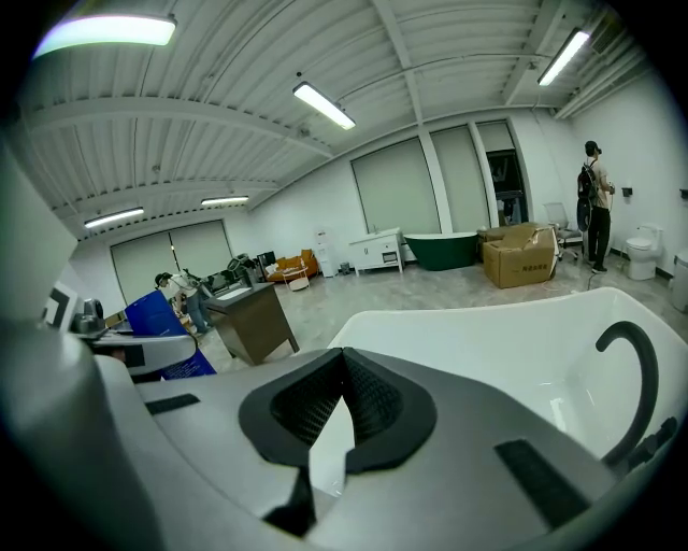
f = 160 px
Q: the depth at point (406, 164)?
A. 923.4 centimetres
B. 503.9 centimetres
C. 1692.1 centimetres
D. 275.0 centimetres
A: D. 275.0 centimetres
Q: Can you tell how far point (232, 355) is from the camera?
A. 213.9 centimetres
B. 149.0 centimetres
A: B. 149.0 centimetres
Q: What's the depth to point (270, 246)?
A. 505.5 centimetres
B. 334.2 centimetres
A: A. 505.5 centimetres
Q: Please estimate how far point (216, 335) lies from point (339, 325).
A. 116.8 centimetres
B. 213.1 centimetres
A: B. 213.1 centimetres
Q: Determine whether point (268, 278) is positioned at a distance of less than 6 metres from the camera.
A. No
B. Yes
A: B. Yes
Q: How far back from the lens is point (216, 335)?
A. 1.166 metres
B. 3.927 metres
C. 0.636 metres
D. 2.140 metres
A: D. 2.140 metres
